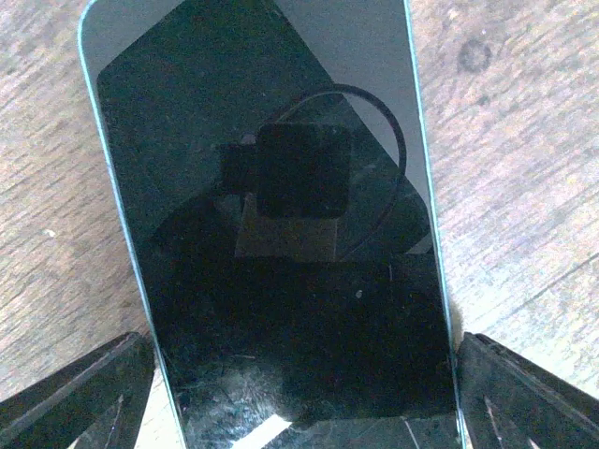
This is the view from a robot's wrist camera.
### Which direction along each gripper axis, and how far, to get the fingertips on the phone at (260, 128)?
10 mm left, then 56 mm up, then 14 mm forward

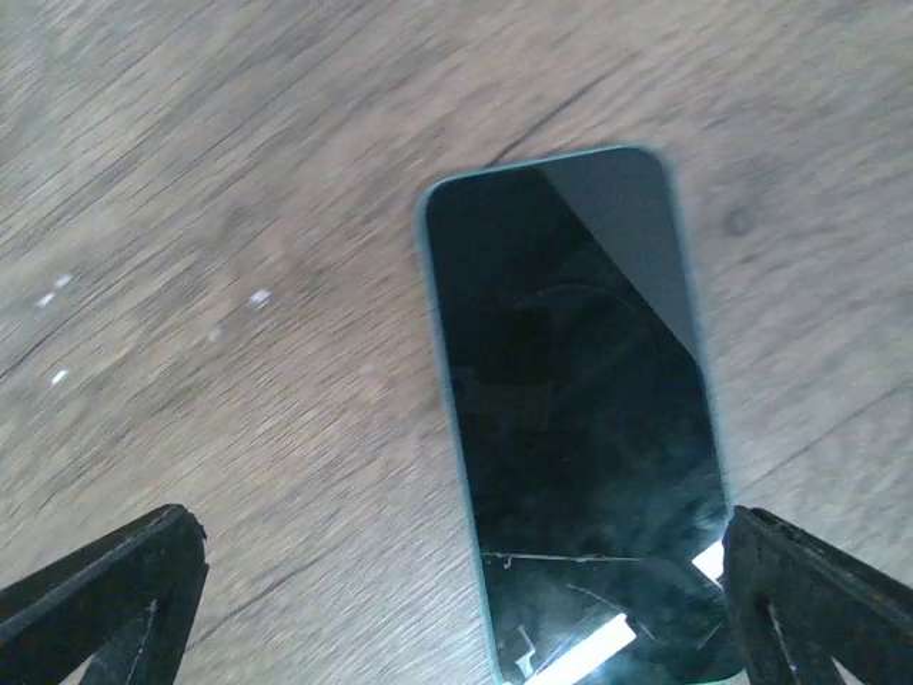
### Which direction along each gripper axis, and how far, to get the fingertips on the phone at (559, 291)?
27 mm right, then 18 mm up, then 77 mm forward

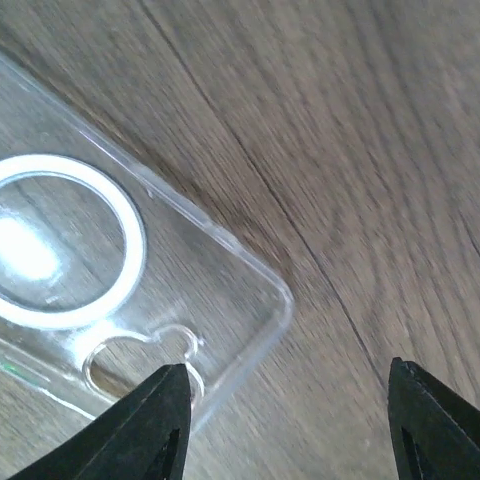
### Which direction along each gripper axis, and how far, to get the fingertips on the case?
62 mm left, then 6 mm up, then 41 mm forward

